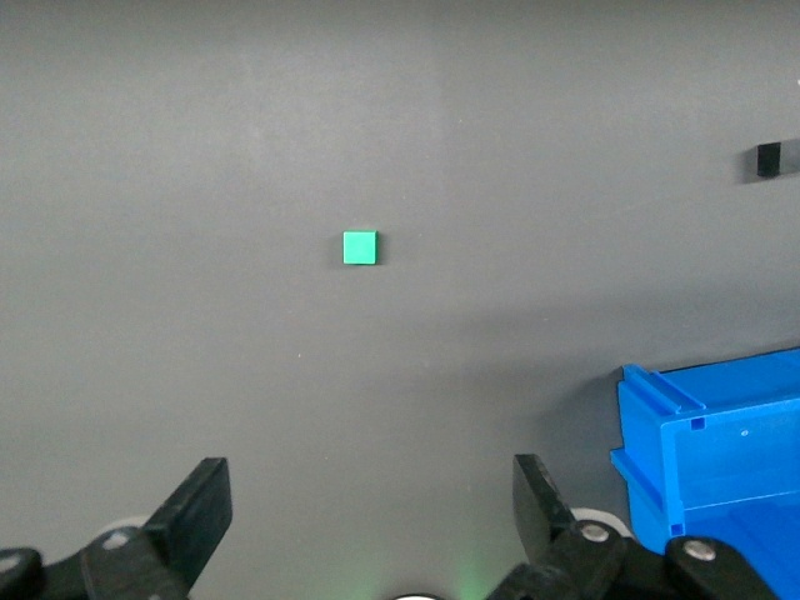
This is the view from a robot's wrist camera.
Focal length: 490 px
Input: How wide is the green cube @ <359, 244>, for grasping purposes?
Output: I'd estimate 0.037 m.
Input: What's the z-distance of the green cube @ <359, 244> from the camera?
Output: It's roughly 0.546 m from the lens.
